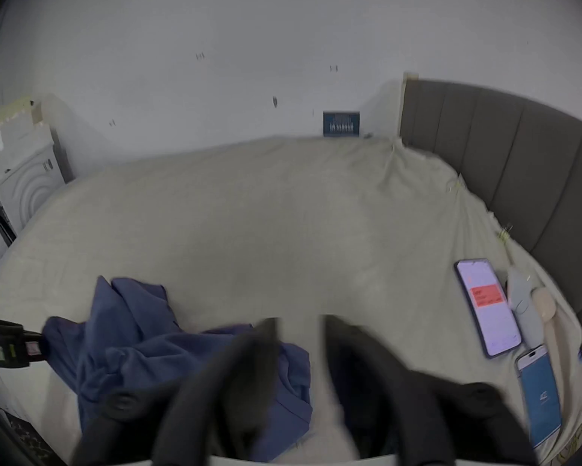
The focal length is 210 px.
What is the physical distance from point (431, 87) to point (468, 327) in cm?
74.3

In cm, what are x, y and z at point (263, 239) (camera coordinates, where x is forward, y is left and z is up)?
(37.0, 4.8, -1.1)

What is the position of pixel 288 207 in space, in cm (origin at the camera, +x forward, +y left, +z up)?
(43.9, 0.5, 5.3)

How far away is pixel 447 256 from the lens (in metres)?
0.286

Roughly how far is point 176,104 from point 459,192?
120.2cm

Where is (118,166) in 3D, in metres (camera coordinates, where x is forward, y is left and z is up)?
(0.917, 0.979, 0.358)

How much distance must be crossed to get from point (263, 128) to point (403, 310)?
3.162 ft

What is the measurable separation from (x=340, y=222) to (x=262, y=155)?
46.3 cm

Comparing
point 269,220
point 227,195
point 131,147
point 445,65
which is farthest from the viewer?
point 131,147

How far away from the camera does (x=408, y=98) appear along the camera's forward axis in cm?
68.9

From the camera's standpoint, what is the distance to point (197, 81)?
30.76 inches

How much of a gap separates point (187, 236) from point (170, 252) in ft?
0.157

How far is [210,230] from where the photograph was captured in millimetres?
397

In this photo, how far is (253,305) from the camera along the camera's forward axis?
27.2 centimetres

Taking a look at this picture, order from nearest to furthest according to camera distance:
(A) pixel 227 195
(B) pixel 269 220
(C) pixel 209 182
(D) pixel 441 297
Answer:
(D) pixel 441 297 < (B) pixel 269 220 < (A) pixel 227 195 < (C) pixel 209 182

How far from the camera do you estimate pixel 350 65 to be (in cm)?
73.7

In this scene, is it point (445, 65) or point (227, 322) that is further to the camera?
point (445, 65)

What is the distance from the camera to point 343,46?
0.683 meters

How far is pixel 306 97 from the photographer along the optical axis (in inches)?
33.35

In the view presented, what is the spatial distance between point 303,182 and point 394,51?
84.5cm

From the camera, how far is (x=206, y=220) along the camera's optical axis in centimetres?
42.6

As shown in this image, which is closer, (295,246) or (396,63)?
(295,246)

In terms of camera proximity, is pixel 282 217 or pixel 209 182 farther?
pixel 209 182
